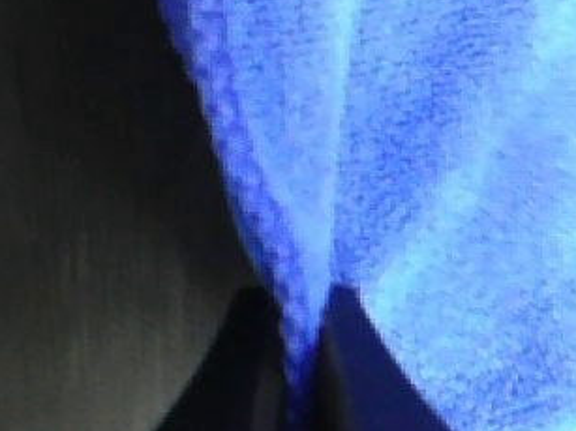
Seen from the camera, pixel (408, 306) lies at a depth of 14.1 cm.
Between pixel (408, 306) and pixel (402, 135), the distance is 2.7 cm.
Looking through the camera, pixel (458, 163) is about 13.8 cm away.
The distance from the camera to pixel (66, 210) is 12.5 cm.
The z-distance from the camera to pixel (402, 135) is 13.2 cm.
The scene depth at pixel (567, 38) is 14.0 cm.
